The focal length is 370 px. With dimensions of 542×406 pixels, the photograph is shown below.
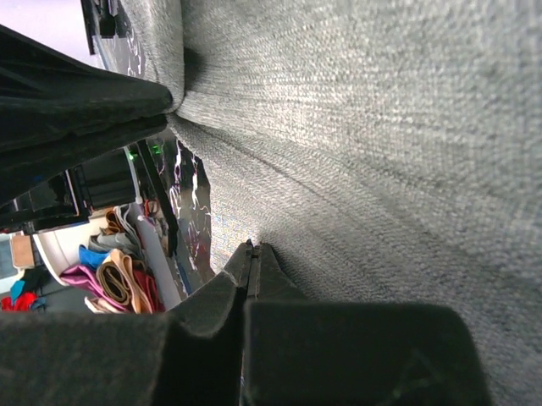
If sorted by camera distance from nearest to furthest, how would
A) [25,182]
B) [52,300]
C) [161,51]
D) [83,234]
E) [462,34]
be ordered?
[462,34]
[25,182]
[161,51]
[83,234]
[52,300]

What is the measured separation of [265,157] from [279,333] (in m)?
0.088

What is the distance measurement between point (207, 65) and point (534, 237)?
0.375 feet

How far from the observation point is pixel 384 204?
0.260ft

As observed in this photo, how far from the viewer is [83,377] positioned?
2.9 cm

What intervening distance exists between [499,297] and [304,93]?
2.37 inches

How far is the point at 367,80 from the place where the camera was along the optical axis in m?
0.072

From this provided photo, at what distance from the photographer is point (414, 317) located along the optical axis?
33 mm

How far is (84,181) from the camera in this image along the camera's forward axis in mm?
369

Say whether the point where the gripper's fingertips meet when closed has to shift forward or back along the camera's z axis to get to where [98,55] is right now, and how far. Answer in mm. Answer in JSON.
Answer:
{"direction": "forward", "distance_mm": 415}

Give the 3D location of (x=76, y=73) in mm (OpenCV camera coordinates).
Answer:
(-67, -45, 127)

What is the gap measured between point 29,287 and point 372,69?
8.114 ft

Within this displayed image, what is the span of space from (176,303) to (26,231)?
0.202m

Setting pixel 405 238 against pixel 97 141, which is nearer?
pixel 405 238

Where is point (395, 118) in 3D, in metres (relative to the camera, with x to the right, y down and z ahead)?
(0.023, -0.016, 0.069)

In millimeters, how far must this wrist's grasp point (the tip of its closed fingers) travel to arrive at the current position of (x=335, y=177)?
67

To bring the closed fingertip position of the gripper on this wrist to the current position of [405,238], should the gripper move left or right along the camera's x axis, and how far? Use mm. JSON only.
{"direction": "right", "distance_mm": 35}

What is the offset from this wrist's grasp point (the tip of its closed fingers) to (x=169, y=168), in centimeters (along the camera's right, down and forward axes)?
(-7.6, -4.7, 15.2)

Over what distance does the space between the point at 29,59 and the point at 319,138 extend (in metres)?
0.104

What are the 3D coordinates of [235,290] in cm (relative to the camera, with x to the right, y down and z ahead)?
(-0.9, 2.2, 9.2)

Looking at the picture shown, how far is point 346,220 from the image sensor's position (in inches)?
3.65

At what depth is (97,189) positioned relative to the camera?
1.225 ft

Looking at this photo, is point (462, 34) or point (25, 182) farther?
point (25, 182)

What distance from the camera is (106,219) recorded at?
2.255ft

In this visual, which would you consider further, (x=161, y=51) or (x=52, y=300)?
(x=52, y=300)

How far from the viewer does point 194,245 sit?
0.290 meters

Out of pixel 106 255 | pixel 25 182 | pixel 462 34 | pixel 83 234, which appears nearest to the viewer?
pixel 462 34
